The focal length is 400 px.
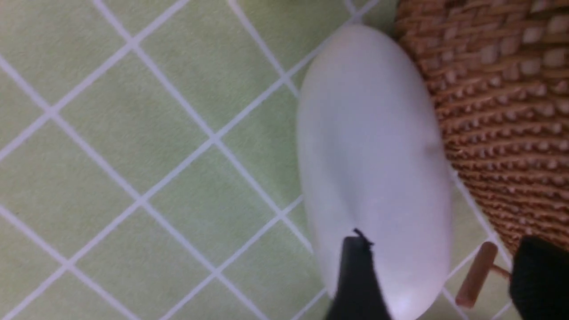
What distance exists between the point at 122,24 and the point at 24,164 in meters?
0.065

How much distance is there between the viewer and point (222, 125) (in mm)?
169

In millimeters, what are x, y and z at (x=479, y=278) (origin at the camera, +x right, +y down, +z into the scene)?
(85, 50, 178)

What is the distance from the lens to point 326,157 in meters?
0.147

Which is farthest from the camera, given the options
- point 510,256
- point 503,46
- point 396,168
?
point 510,256

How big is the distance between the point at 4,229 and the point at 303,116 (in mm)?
124

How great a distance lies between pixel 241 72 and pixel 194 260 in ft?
0.282

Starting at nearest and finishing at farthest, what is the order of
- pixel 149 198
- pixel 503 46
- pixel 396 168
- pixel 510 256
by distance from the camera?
1. pixel 503 46
2. pixel 396 168
3. pixel 149 198
4. pixel 510 256

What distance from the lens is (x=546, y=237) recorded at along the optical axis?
163 mm

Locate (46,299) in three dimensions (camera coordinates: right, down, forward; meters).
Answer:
(-0.100, 0.056, 0.167)

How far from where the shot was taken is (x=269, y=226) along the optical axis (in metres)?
0.187

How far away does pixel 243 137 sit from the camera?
173mm

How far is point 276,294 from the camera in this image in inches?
7.74

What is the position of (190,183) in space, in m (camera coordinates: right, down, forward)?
(-0.041, 0.008, 0.172)

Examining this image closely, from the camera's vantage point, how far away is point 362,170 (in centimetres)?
14.1

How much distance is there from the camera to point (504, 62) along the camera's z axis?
0.118m

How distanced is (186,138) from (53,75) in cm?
5.2

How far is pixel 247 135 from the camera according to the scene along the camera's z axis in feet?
0.569

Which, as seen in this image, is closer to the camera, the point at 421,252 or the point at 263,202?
the point at 421,252

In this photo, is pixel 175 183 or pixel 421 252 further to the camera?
pixel 175 183

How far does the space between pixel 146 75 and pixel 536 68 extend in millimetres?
132

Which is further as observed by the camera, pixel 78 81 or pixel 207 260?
pixel 207 260

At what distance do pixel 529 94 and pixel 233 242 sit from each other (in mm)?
129
